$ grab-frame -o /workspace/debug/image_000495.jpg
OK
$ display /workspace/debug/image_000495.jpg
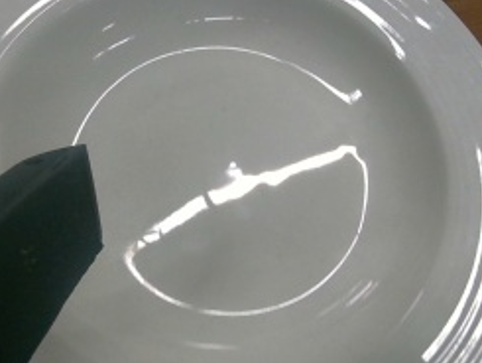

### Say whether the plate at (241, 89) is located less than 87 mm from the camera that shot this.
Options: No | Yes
No

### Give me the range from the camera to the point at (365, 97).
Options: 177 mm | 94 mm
177 mm

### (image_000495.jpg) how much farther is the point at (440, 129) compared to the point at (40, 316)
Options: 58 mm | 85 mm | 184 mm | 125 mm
85 mm

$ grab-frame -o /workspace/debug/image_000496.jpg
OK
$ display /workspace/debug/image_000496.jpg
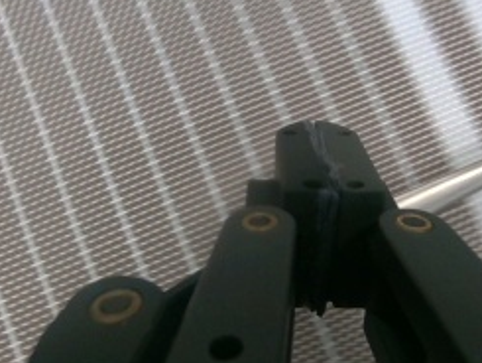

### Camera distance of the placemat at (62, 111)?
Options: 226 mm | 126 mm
126 mm

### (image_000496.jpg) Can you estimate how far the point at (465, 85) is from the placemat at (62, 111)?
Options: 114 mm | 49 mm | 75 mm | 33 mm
114 mm

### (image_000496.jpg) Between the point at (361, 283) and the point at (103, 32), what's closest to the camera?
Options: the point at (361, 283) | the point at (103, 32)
the point at (361, 283)

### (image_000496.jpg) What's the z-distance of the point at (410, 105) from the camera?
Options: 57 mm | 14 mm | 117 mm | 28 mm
117 mm

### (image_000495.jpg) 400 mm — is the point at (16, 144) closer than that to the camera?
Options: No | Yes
Yes

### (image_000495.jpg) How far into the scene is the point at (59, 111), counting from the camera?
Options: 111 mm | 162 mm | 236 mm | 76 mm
162 mm

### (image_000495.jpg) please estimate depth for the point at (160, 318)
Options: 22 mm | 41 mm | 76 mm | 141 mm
141 mm

